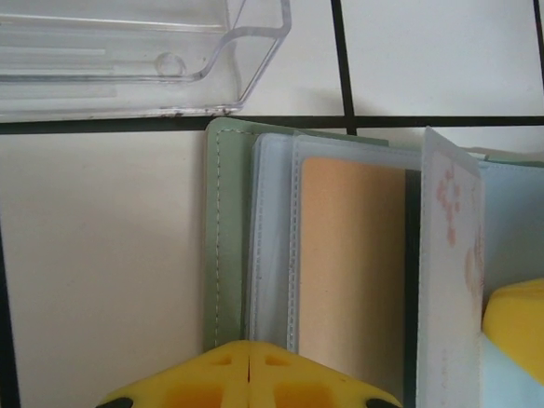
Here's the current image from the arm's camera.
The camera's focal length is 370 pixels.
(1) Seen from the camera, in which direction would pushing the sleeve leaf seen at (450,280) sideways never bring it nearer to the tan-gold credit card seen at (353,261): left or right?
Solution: Right
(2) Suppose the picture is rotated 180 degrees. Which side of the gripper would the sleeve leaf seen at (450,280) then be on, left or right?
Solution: Left
